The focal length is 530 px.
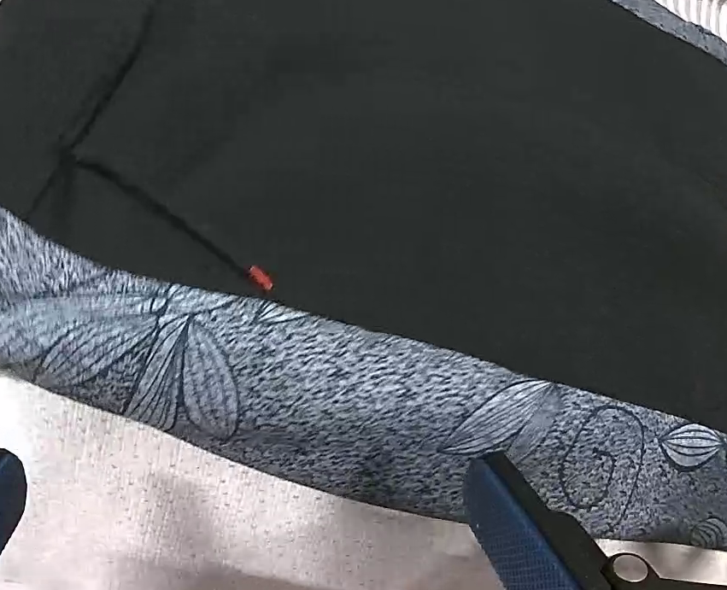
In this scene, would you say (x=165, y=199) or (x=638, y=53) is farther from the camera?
(x=638, y=53)

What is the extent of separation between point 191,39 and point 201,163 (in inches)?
2.11

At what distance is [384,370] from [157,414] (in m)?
0.079

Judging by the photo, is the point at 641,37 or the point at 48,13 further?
the point at 641,37

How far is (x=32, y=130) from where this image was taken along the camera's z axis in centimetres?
15.4

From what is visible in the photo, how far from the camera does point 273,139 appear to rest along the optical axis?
0.184 meters

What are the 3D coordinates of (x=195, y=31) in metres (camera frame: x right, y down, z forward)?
(-0.061, -0.105, 0.180)

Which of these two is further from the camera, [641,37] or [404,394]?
[641,37]

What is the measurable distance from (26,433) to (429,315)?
16.0 centimetres

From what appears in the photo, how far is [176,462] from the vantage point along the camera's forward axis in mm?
181

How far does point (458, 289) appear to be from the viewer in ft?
0.655

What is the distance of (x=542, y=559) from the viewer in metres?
0.081

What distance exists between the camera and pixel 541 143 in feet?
0.729

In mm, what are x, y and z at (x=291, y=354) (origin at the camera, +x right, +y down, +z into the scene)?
(-24, 20, 174)

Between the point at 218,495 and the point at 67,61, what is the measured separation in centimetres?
17.8

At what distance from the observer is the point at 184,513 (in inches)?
7.19

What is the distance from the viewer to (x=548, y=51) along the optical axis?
0.240m

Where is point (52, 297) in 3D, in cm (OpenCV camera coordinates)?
(-9.8, 0.1, 14.7)

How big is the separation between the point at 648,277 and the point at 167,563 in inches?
9.82

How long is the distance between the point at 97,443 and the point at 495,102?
217 millimetres

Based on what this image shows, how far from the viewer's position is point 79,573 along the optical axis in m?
0.175
